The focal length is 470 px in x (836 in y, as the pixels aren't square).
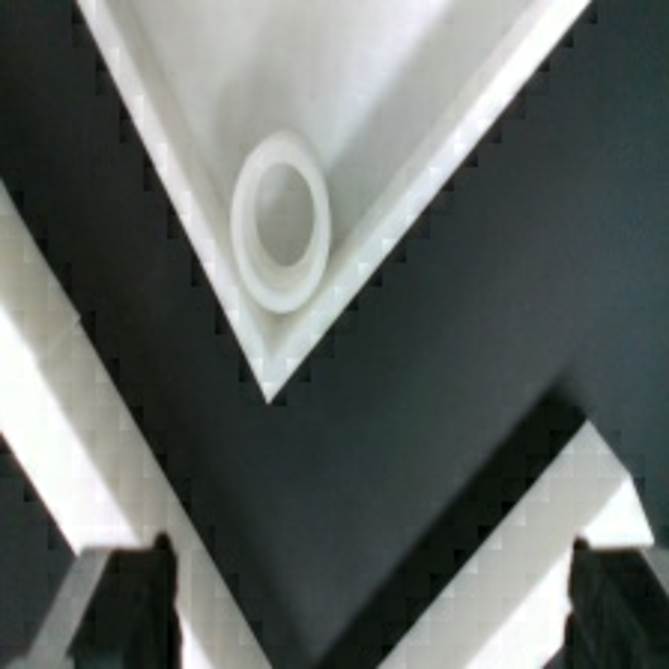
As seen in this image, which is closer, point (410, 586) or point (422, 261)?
point (422, 261)

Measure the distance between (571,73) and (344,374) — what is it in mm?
108

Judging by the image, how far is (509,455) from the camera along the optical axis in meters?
0.203

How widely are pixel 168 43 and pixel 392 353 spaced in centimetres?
10.7

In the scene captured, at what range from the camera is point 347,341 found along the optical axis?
0.192 m

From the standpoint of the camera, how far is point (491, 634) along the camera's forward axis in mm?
184

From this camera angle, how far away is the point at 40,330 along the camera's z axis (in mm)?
167

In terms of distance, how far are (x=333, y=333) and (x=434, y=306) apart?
0.137ft

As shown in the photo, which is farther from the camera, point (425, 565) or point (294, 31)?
point (425, 565)

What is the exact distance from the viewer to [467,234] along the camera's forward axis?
186 millimetres

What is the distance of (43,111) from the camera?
6.84 inches

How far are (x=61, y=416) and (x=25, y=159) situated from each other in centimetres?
5.7

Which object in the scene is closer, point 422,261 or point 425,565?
point 422,261

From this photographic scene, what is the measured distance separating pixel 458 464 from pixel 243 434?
9.2 centimetres

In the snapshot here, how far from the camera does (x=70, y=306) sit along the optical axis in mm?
184

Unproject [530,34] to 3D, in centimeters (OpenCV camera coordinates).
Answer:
(5.9, -5.1, 14.6)

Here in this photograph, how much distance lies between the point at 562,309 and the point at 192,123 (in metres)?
0.152

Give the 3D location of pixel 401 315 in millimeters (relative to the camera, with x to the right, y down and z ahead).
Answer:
(25, -3, 191)

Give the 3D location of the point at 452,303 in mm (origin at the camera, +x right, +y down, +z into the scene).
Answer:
(46, -6, 191)

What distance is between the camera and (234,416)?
195 mm

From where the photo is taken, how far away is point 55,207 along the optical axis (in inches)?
7.04
